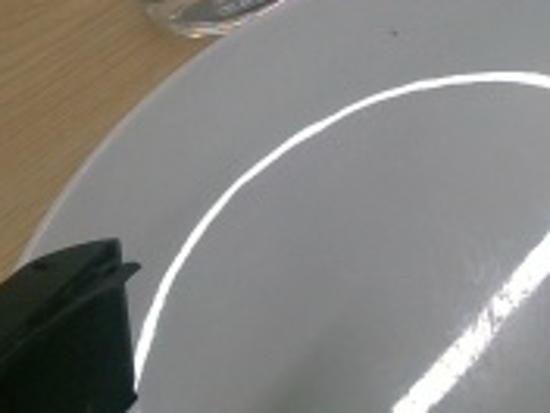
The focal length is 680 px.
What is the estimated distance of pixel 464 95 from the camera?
0.152 metres

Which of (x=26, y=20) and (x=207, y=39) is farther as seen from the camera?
(x=26, y=20)

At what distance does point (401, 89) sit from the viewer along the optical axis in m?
0.156

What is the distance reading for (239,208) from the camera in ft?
0.500

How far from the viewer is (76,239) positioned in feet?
0.478

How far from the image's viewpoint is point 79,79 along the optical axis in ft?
0.665

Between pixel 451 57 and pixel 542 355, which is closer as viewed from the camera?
pixel 542 355

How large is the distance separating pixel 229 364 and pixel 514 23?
9.8cm

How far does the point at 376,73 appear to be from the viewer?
157mm

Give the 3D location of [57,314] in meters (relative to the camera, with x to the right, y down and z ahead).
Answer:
(-0.023, 0.012, 0.077)

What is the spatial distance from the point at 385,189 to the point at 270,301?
35mm

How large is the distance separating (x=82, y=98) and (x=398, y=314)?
11.4 cm

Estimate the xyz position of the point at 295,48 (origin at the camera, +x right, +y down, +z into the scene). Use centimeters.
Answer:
(0.5, -3.6, 15.8)

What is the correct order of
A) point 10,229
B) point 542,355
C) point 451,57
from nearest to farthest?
point 542,355, point 451,57, point 10,229

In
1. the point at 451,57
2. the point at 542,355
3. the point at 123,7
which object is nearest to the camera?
the point at 542,355

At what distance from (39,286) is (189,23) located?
127 mm

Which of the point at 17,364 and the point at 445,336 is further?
the point at 445,336

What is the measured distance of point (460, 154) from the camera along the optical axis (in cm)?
14.7

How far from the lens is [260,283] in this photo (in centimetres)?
14.4

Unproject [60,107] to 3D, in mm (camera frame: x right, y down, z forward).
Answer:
(-59, -27, 199)

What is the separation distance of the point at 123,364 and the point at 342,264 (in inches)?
2.45

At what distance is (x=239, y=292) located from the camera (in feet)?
0.470
